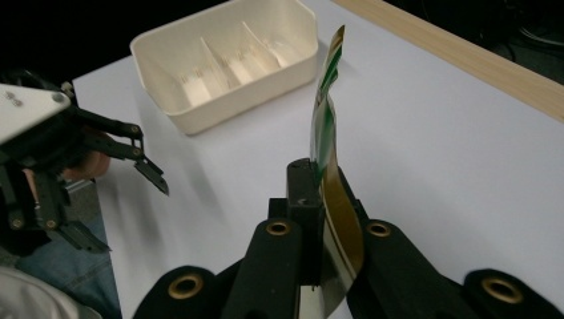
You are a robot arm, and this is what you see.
Operator: Which is closest to the camera between the pouch at (329, 153) and the spot at pixel (355, 145)?
Robot: The pouch at (329, 153)
Operator: how far is the pouch at (329, 153) from the spot at pixel (180, 145) in real life
Report lengths in mm.
Robot: 351 millimeters
Operator: What's the straight distance from the spot at pixel (116, 69) over to the spot at pixel (535, 21), in mm?
Robot: 1786 millimeters
Operator: Range to the spot at pixel (234, 170), in mm?
Robot: 356 millimeters
